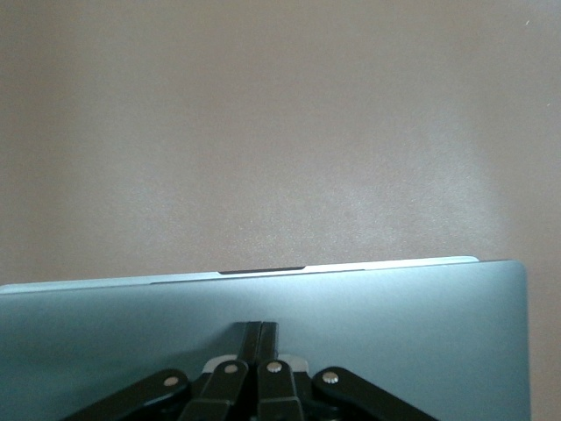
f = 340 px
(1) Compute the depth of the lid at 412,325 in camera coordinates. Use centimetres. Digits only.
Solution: 20.9
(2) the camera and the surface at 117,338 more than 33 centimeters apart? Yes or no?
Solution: no
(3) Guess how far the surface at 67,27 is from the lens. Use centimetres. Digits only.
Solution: 22.5
